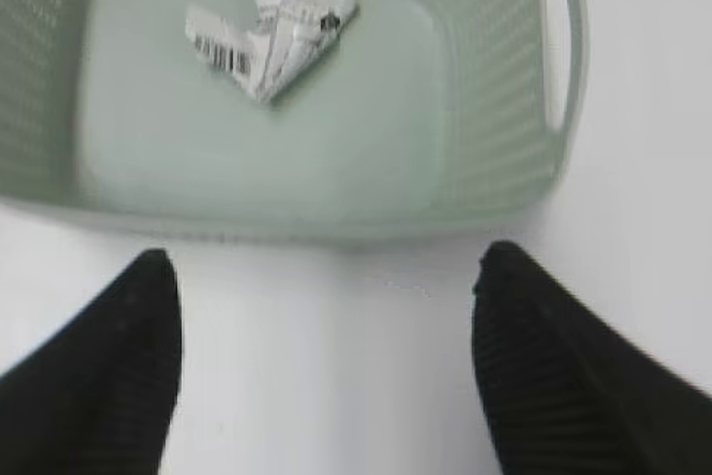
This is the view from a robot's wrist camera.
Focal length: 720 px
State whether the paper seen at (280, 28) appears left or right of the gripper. left
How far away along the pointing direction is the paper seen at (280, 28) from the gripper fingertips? 0.187 metres
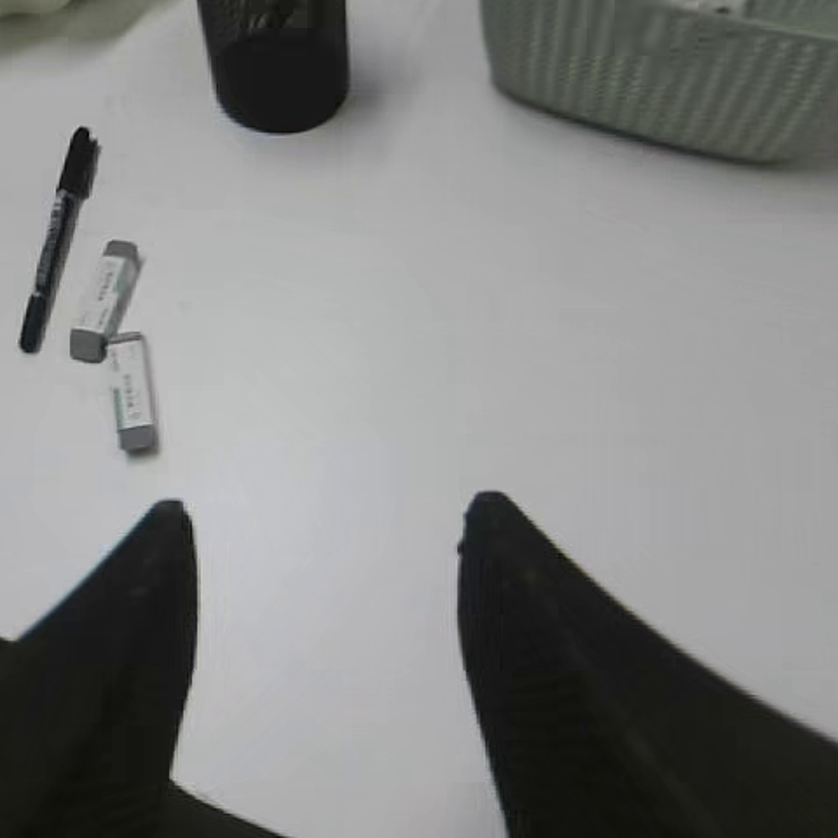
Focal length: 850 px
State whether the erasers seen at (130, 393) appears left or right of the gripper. left
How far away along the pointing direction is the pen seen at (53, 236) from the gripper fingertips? 0.310 metres
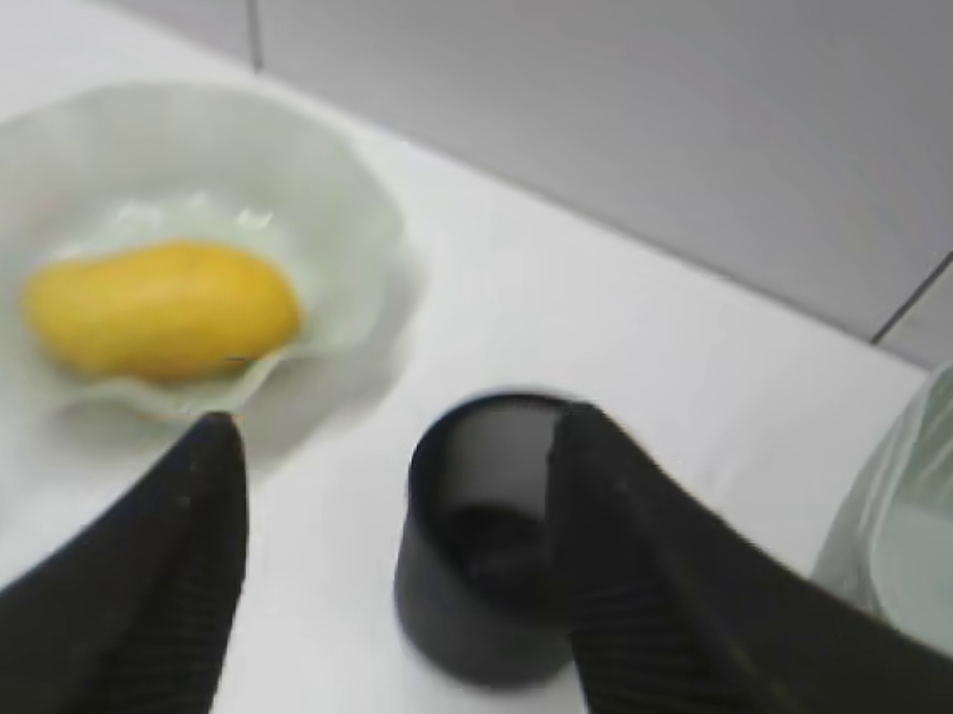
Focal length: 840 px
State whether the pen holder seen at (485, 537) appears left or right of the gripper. right
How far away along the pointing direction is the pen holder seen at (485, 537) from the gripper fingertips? 0.152 metres
